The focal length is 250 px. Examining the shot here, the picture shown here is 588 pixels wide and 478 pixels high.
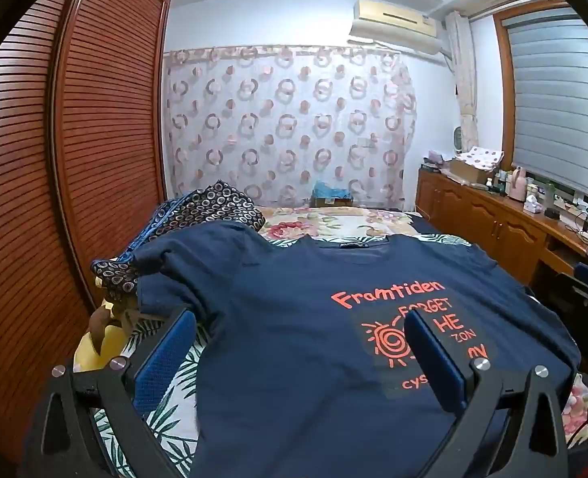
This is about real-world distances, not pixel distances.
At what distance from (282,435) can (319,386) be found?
0.203ft

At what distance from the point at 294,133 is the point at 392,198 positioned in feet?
3.474

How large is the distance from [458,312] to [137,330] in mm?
447

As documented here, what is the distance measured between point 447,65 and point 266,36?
5.675ft

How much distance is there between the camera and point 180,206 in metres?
0.431

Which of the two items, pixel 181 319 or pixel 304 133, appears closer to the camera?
pixel 181 319

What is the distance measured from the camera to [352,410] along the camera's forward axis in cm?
18.1

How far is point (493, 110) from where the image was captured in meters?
1.349

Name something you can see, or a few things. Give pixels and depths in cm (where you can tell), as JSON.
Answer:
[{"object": "dark ring-patterned cloth", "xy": [209, 209]}, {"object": "slatted wooden wardrobe", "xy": [63, 152]}, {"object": "navy T-shirt", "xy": [305, 293], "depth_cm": 34.5}]

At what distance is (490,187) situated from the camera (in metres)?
1.387

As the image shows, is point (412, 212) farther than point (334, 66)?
Yes

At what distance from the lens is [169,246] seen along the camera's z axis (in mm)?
290

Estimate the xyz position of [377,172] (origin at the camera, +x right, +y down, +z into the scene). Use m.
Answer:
(0.740, -0.590, 2.090)

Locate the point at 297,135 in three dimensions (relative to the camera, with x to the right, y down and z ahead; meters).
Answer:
(0.029, -0.870, 1.968)

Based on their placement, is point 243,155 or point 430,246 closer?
point 430,246

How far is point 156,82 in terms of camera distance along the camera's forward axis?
946 millimetres

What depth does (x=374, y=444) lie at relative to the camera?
147 mm

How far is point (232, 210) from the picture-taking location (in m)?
0.454
